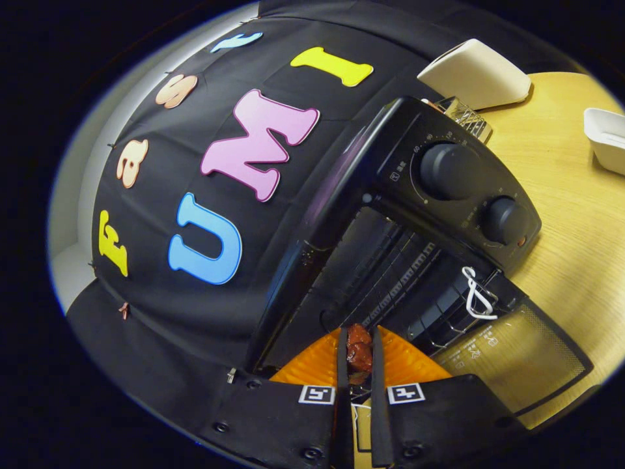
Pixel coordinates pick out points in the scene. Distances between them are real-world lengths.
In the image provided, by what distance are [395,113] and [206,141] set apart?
0.752 m

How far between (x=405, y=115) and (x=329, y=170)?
1.848ft

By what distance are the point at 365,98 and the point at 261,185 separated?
18.57 inches

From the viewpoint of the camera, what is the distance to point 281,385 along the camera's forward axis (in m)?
0.064

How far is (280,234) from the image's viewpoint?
26.95 inches

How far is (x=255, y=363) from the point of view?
173mm

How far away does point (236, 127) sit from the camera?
1.982 feet

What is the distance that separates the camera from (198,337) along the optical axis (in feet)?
2.546

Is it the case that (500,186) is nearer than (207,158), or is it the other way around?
(500,186)

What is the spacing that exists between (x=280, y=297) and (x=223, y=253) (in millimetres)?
655

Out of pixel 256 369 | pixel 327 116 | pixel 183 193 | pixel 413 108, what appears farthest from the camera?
pixel 183 193

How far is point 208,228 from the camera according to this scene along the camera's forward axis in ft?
2.272

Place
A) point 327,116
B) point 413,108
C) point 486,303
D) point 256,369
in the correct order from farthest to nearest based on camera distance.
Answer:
point 327,116
point 256,369
point 486,303
point 413,108

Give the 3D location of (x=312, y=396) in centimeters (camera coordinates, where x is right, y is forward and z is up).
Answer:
(-0.5, 5.7, -6.7)

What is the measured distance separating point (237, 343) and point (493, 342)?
0.933 m

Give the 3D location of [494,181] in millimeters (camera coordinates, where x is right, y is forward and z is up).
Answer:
(105, 89, 39)

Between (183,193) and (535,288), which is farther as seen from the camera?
(183,193)

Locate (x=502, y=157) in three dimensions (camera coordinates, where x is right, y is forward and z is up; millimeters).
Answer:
(260, 195, 135)

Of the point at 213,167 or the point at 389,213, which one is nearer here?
the point at 389,213

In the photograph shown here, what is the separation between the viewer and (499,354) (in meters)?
0.096

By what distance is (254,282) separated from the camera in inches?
28.60

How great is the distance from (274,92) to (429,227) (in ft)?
2.440

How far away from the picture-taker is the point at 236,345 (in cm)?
77.7
